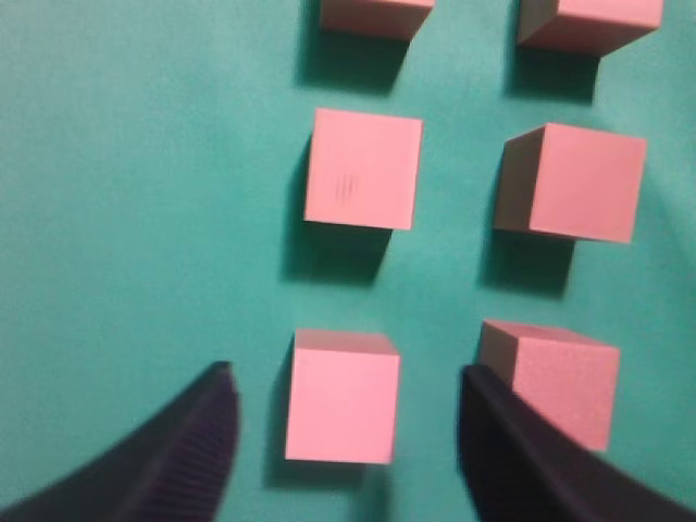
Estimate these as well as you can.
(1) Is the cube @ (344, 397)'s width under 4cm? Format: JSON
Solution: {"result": true}
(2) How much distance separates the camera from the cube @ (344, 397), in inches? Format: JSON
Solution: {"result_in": 5.7}
